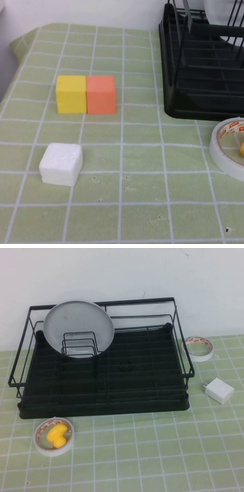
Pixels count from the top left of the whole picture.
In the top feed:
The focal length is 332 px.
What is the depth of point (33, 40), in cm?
61.0
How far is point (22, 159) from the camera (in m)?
0.379
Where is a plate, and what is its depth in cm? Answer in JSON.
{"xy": [222, 2], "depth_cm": 61.3}
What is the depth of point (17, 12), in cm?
67.1
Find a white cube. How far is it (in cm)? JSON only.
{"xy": [61, 163], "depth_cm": 34.1}
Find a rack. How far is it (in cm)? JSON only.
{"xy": [238, 110], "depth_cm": 46.4}
